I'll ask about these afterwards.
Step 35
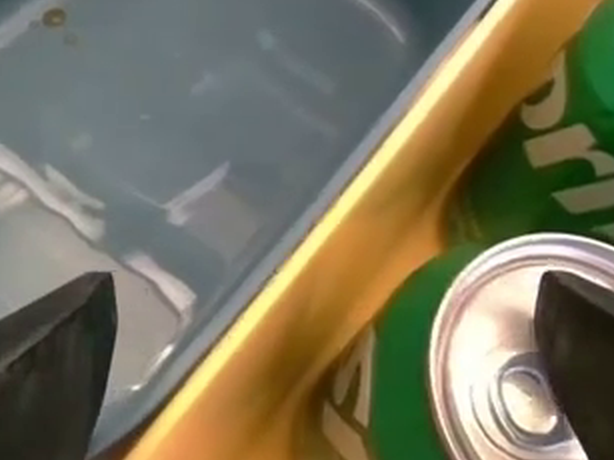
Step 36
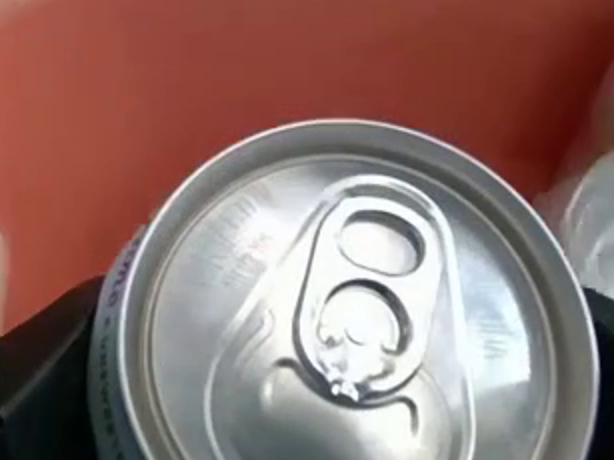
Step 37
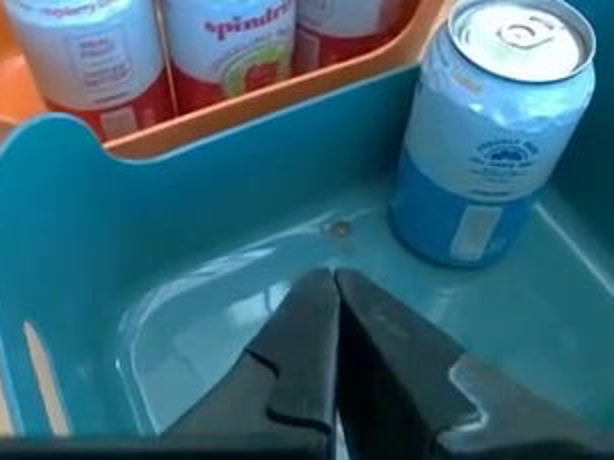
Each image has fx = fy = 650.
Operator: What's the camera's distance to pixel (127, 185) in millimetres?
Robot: It's roughly 259 millimeters from the lens.
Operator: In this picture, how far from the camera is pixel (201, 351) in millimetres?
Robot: Somewhere near 302 millimeters.
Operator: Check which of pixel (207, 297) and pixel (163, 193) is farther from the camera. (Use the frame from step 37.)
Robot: Pixel (207, 297) is the farther one.
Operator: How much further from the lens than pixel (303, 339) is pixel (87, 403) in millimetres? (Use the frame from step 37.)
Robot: Depth difference is 176 millimeters.
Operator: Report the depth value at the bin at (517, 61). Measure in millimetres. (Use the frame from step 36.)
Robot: About 224 millimeters.
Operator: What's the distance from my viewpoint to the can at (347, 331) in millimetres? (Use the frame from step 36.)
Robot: 76 millimeters or so.
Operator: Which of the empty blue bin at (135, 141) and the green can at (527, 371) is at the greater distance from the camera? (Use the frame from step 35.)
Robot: The empty blue bin.
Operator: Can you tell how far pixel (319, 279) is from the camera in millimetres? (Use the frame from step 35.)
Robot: Estimated at 142 millimeters.
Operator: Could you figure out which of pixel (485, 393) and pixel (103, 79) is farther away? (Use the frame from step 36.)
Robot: My answer is pixel (103, 79).
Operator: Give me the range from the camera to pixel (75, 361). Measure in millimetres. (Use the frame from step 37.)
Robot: It's 262 millimeters away.
